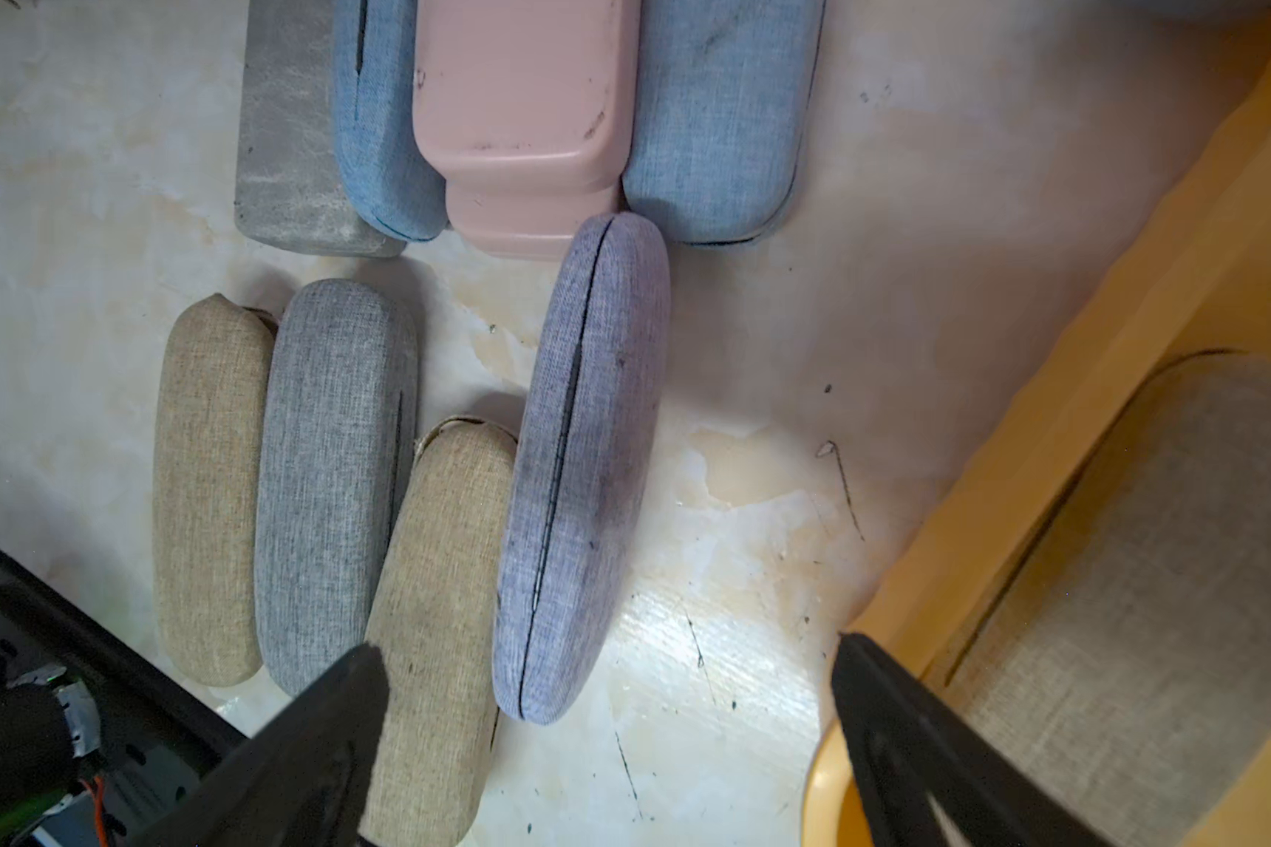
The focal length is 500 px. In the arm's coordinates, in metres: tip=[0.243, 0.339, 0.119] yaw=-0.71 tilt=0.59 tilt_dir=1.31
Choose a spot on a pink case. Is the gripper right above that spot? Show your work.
Pink case: at (527, 29)
Spot straight below the gripper: (691, 545)
Gap right in the image ~ -0.040 m
Gap up in the image ~ 0.159 m
Image right, in the arm's axes = (cos(yaw), sin(yaw)) = (cos(-0.71), sin(-0.71)) = (0.758, -0.652)
Image up, in the arm's axes = (-sin(yaw), cos(yaw)) = (0.652, 0.758)
Move = gap right * image right + gap up * image up = -0.040 * (0.758, -0.652) + 0.159 * (0.652, 0.758) = (0.073, 0.147) m
New position = tip + move = (0.243, 0.339) + (0.073, 0.147) = (0.316, 0.486) m
Distance to move = sqrt(0.073**2 + 0.147**2) = 0.164 m
Lined up (within 0.02 m)? 0.164 >= 0.02, so no
